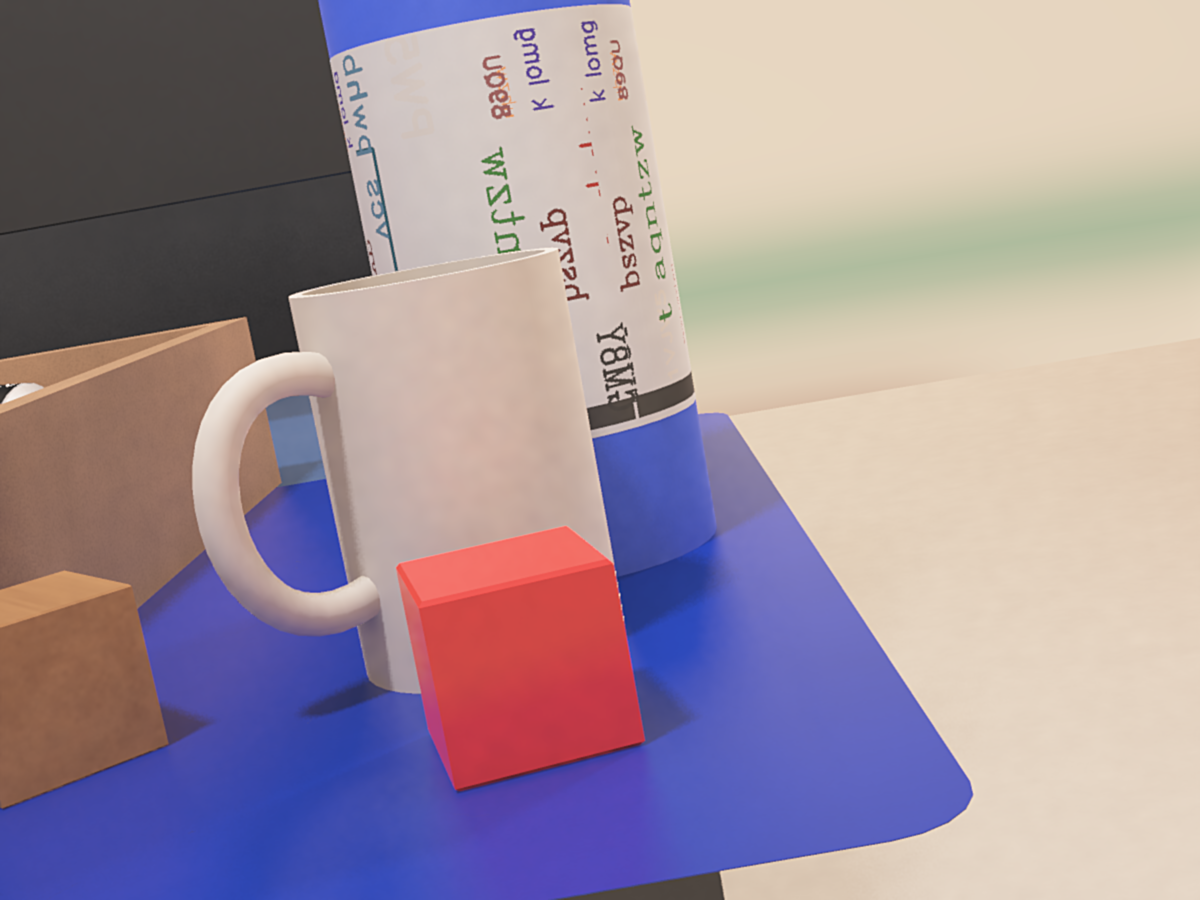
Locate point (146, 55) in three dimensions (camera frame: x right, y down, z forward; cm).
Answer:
(-23.0, -20.0, 80.6)

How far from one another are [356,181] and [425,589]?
0.18 metres

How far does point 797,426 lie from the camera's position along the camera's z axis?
4.53 meters

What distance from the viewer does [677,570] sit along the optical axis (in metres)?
0.44

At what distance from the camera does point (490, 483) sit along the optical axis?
35.9cm

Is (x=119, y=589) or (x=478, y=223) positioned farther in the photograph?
(x=478, y=223)

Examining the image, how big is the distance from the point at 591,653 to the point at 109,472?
0.832ft

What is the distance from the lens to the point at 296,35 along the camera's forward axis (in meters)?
0.80

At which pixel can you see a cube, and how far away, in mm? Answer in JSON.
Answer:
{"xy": [520, 655], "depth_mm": 305}

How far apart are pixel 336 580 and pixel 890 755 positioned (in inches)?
9.99

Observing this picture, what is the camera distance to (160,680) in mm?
422

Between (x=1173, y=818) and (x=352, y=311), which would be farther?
(x=1173, y=818)

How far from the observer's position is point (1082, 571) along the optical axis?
271.9 centimetres

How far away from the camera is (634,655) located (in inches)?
14.63

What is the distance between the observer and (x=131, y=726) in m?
0.36

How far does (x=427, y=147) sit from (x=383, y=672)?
142 mm

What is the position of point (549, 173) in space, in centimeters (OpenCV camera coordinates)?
(-1.4, -7.4, 42.6)
